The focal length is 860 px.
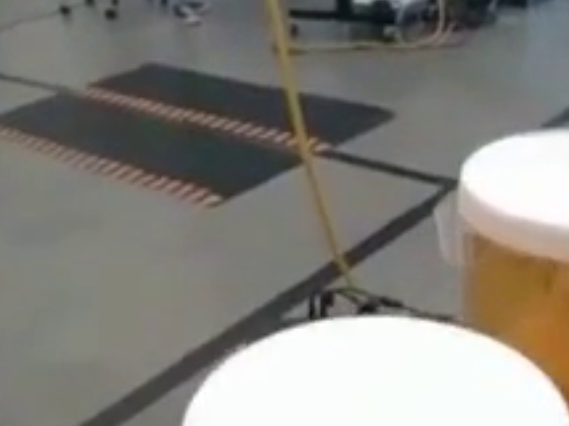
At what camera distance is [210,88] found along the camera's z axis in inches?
151.34

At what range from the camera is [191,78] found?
13.067ft

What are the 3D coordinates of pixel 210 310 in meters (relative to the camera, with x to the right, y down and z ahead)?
(-0.187, 0.248, 2.146)

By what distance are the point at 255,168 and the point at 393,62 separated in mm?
1292

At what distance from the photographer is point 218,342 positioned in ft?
6.616

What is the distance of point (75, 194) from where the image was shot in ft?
9.426

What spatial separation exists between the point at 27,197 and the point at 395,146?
1280 millimetres

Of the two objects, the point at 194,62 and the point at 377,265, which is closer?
the point at 377,265

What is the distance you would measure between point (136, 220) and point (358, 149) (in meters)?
0.870

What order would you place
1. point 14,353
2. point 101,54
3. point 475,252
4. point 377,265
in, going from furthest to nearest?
point 101,54
point 377,265
point 14,353
point 475,252

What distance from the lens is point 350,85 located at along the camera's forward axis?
3.732 meters

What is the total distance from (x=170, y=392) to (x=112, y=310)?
0.397 m

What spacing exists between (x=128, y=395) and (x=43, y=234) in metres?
0.916

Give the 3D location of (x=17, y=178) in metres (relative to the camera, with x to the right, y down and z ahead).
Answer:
(-0.937, -0.117, 3.027)

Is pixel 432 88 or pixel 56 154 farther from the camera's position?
pixel 432 88

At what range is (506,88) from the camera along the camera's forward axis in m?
3.602

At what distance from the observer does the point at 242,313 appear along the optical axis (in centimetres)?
212.4

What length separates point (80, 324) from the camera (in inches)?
83.83

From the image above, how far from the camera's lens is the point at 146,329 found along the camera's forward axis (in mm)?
2085

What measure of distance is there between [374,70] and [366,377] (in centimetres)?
391.8

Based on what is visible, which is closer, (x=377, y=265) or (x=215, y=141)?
(x=377, y=265)

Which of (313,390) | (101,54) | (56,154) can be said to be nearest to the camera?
(313,390)

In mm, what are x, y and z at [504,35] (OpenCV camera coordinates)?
(1065, -849, 4313)
